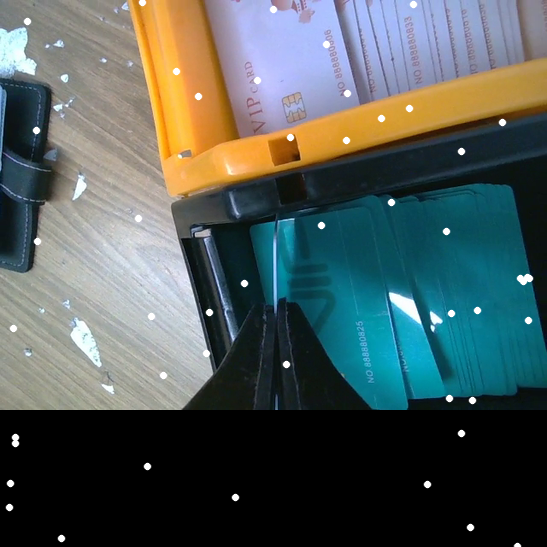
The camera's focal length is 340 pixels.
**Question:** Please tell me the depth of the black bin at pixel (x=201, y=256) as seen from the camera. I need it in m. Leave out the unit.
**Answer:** 0.126

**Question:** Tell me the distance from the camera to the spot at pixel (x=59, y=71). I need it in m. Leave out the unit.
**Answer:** 0.177

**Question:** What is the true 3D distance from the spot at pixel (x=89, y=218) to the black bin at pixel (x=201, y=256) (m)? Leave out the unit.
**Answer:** 0.093

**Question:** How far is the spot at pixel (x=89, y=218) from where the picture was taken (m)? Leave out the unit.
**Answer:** 0.181

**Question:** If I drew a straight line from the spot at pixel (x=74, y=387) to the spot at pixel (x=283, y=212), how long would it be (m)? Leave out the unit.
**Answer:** 0.190

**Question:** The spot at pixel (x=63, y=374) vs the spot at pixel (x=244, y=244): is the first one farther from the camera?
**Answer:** Yes

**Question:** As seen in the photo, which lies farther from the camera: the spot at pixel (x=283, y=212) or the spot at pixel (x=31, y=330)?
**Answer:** spot at pixel (x=31, y=330)

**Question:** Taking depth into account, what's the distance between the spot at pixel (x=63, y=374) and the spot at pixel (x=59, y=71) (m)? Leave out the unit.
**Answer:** 0.171

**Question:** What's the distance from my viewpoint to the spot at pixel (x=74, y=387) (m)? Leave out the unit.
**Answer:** 0.192

